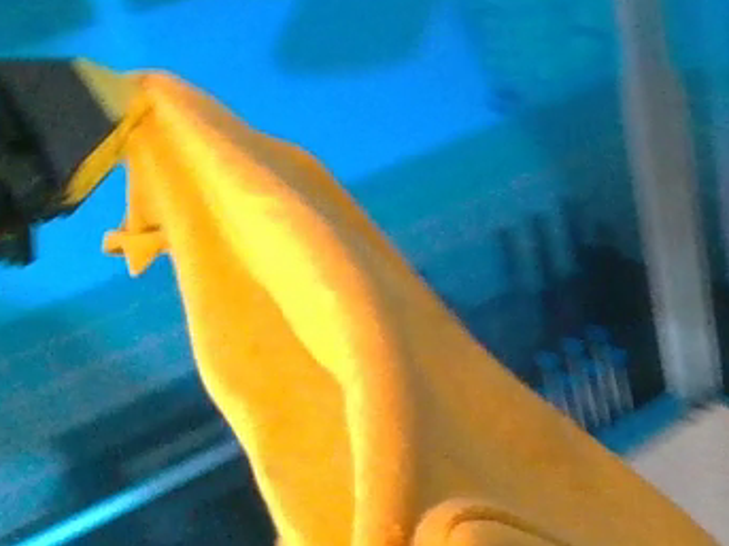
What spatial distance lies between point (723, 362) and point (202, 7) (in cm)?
70.7

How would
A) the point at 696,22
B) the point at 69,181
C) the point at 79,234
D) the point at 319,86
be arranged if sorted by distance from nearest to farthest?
the point at 69,181, the point at 79,234, the point at 319,86, the point at 696,22

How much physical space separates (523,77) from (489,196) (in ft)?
0.40

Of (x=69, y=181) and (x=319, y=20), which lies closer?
(x=69, y=181)

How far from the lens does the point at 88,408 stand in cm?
73.9

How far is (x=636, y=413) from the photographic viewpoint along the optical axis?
1005 mm

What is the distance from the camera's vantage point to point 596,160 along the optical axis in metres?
0.89

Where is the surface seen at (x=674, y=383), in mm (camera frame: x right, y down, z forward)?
(394, 140, 1016)

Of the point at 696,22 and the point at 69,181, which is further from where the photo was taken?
the point at 696,22

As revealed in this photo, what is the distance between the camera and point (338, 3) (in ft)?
2.45

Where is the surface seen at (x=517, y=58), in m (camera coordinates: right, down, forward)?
(0.153, -0.212, 0.829)

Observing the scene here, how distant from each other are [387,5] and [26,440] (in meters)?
0.49

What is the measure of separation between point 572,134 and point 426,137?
0.572 ft

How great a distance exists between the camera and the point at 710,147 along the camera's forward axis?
0.86 metres

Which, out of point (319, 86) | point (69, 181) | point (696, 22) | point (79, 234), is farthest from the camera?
point (696, 22)

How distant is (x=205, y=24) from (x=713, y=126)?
1.689ft

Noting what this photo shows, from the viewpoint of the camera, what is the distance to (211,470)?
2.598 ft

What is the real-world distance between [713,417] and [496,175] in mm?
395

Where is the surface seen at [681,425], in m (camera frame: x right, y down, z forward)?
(0.375, 0.181, 0.943)

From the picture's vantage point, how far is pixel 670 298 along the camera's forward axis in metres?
0.97

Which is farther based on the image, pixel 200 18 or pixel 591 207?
pixel 591 207

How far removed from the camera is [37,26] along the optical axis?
26.11 inches

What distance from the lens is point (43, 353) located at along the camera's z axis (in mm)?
716
